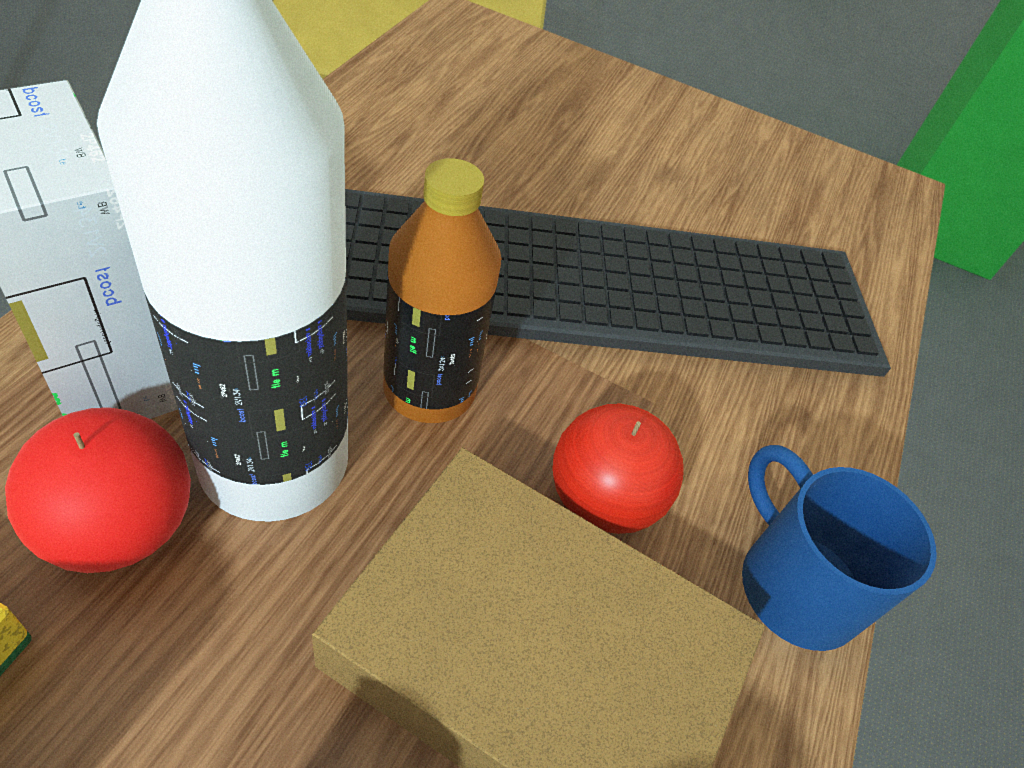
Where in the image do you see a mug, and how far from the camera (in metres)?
(848, 536), 0.476 metres

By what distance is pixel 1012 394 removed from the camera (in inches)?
64.08

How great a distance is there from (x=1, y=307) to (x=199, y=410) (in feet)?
4.093

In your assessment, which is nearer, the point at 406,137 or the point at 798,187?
the point at 406,137

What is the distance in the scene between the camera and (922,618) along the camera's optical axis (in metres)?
1.266

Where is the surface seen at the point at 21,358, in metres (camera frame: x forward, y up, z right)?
(0.493, 0.016, -0.307)

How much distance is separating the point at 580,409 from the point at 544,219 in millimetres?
177

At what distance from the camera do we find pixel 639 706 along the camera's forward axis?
0.371 metres

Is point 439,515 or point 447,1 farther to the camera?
point 447,1

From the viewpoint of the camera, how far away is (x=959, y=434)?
153.3 cm

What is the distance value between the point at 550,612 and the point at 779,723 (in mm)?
145

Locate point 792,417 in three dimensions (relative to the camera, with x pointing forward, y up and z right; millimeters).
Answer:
(562, -24, 200)

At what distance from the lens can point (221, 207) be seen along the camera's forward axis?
10.90 inches

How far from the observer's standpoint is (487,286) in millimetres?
431

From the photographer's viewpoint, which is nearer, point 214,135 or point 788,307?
point 214,135

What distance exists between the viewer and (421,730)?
0.378 m

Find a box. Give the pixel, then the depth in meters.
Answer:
(73, 259), 0.372 meters

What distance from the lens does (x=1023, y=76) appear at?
1.553 metres

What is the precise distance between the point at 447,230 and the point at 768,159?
48.0cm
